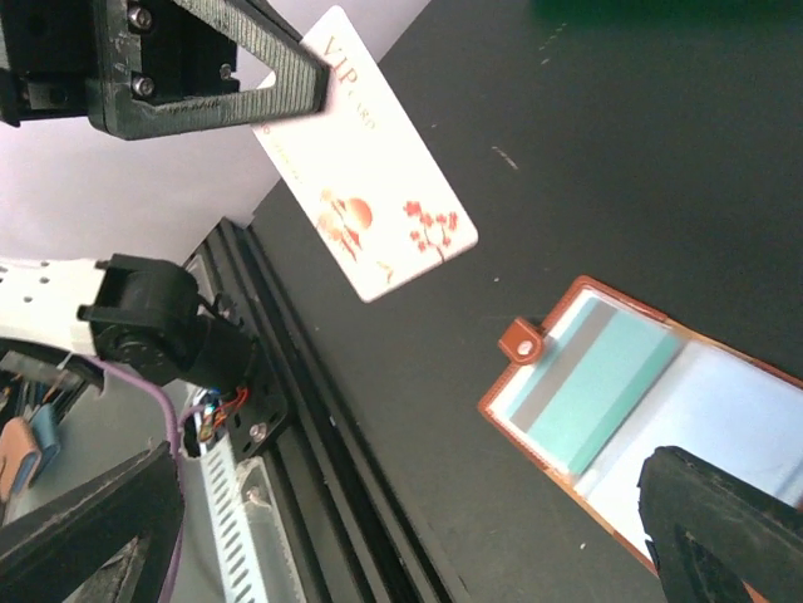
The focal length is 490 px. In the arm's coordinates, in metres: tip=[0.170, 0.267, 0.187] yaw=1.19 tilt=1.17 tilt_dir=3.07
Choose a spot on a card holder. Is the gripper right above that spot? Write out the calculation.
Card holder: at (609, 382)
Spot straight below the gripper: (650, 570)
Offset right in the picture ≈ 0.005 m (as if seen from straight overhead; perspective puts the point's pixel left of the landing spot)
Offset up in the picture ≈ 0.085 m
Picture right, in the arm's axes = (cos(yaw), sin(yaw)) = (cos(1.19), sin(1.19)) = (0.372, 0.928)
Picture up, in the arm's axes = (-sin(yaw), cos(yaw)) = (-0.928, 0.372)
Move = offset right × picture right + offset up × picture up = 0.005 × (0.372, 0.928) + 0.085 × (-0.928, 0.372) = (-0.077, 0.036) m
Goal = tip + move = (0.170, 0.267) + (-0.077, 0.036) = (0.093, 0.303) m
Distance to move = √((-0.077)² + 0.036²) = 0.085 m
Lined up (within 0.02 m)? 0.085 ≥ 0.02, so no
